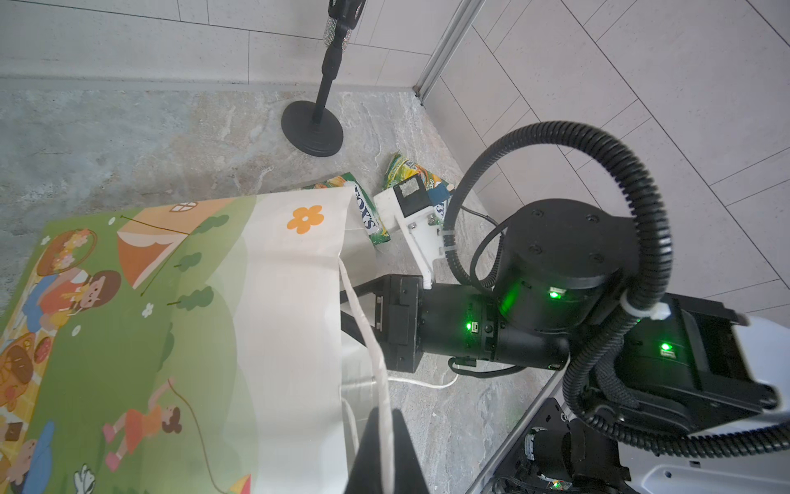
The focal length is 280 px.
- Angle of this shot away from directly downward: 39°
